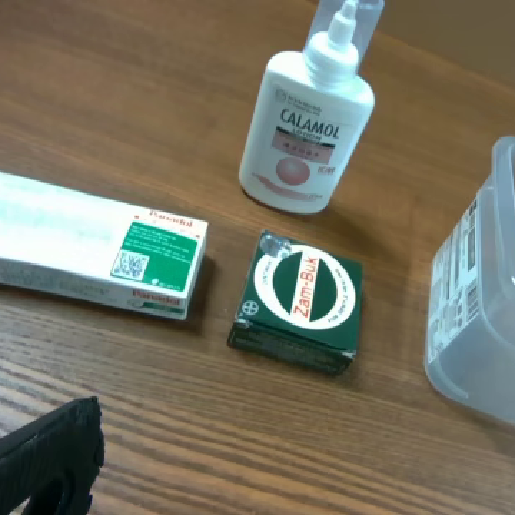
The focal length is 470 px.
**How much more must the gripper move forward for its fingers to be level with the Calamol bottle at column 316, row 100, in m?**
0.185 metres forward.

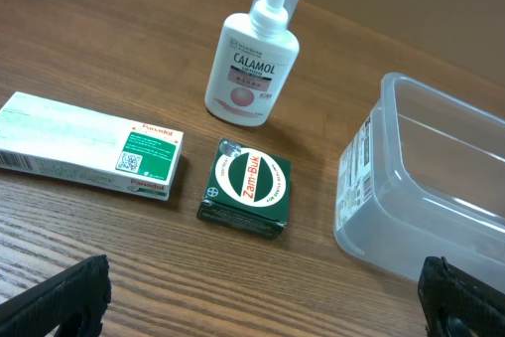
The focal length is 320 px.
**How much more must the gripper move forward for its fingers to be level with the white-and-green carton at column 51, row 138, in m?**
0.122 metres forward.

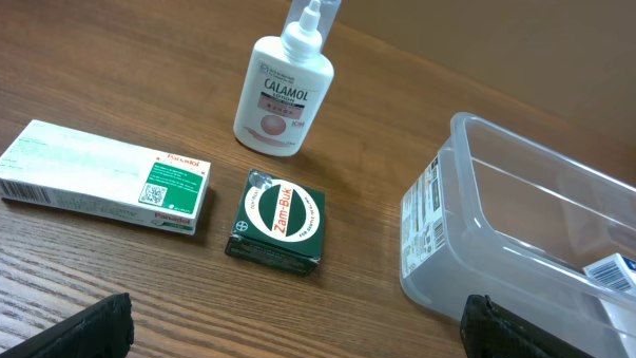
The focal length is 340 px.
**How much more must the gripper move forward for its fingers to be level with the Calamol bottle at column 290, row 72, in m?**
0.185 metres forward.

